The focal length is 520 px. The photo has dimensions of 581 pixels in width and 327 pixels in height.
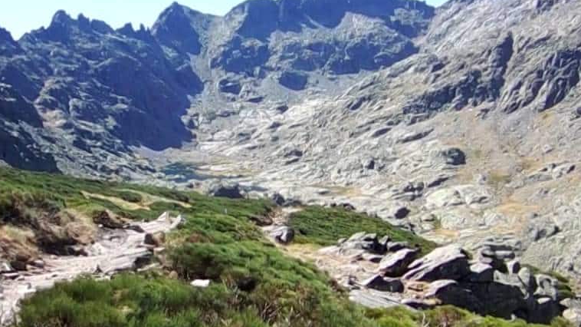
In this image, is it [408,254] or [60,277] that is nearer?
[60,277]

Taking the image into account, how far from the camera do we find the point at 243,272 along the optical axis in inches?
614

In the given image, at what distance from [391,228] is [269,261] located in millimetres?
52169

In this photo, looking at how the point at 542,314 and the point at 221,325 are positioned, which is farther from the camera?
the point at 542,314

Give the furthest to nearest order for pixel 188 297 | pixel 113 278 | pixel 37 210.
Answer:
pixel 37 210
pixel 113 278
pixel 188 297

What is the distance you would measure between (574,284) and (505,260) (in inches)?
305

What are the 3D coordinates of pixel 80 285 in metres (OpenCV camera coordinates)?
(-2.83, 1.65, 7.00)

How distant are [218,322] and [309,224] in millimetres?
50099

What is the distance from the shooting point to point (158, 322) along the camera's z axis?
6.09 m

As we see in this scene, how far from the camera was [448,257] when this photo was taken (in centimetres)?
2420

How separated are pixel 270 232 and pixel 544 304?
23.9m

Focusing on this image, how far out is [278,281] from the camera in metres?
15.7

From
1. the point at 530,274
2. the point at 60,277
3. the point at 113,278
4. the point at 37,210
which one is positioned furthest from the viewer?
the point at 530,274

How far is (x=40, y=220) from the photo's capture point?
1962 centimetres

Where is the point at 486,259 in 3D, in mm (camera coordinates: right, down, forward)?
(10720, 5258, 28559)

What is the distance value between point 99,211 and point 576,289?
31.7 m

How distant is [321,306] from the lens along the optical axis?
30.7 feet

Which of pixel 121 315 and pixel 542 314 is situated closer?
pixel 121 315

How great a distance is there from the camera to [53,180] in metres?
60.3

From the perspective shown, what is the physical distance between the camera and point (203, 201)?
68788mm

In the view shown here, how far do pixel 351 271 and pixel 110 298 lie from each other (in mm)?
20462

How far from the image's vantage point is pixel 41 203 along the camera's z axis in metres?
21.9

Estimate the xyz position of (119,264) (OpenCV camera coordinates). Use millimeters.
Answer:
(-5009, 2965, 15202)
